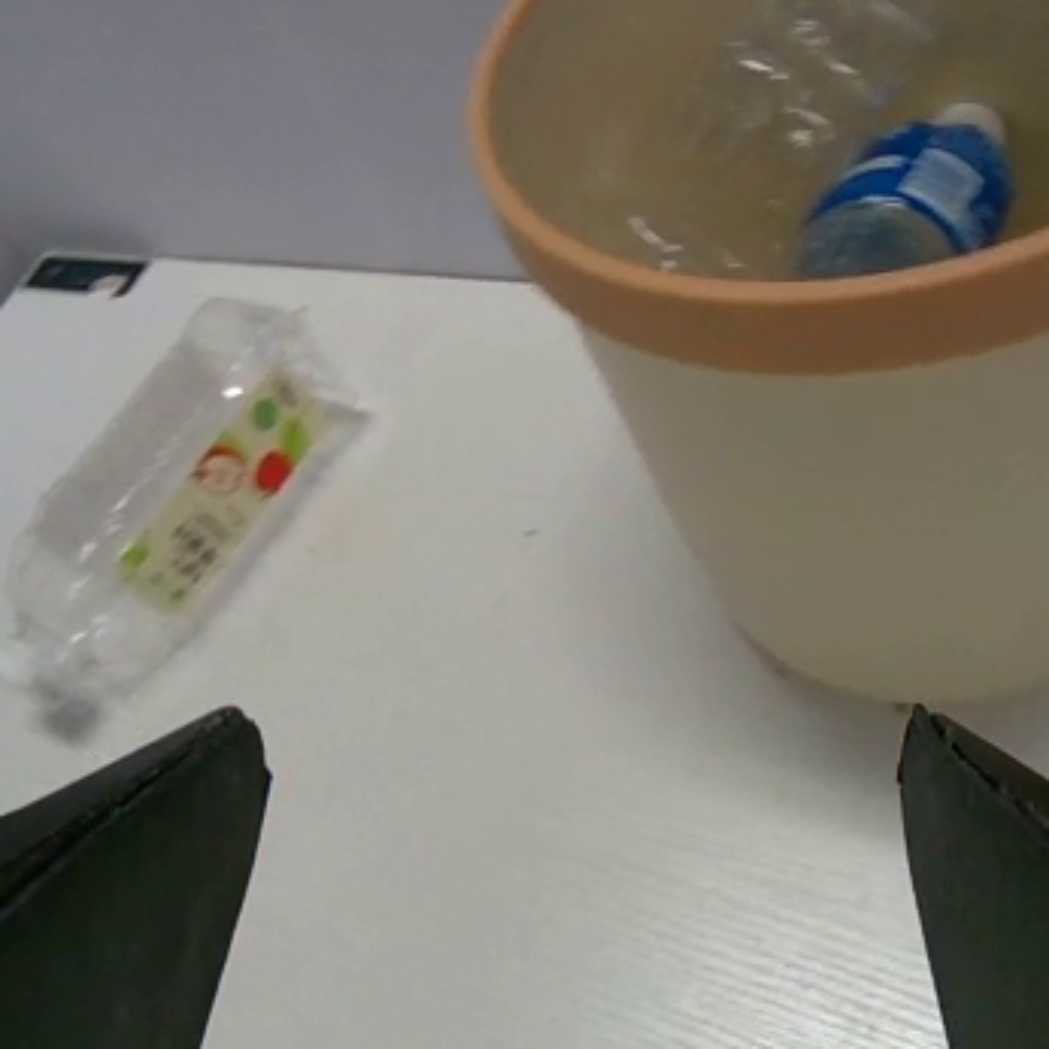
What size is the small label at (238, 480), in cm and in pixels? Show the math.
True span ~ 13.7 cm
Edges: (143, 598), (309, 393)
Apparent span = sqrt((309 - 143)**2 + (598 - 393)**2) = 264 px
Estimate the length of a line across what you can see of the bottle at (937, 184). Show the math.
True span ~ 7.3 cm
Edges: (814, 209), (1007, 171)
Apparent span = sqrt((1007 - 814)**2 + (209 - 171)**2) = 197 px
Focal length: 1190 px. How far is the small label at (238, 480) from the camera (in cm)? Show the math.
Distance from the camera = focal length * true span / apparent span = 1190 * 13.7 / 264 = 61.8 cm
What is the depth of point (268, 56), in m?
0.626
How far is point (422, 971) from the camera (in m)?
0.482
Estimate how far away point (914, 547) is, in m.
0.369
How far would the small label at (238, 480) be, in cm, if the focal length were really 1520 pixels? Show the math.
Distance from the camera = focal length * true span / apparent span = 1520 * 13.7 / 264 = 78.9 cm
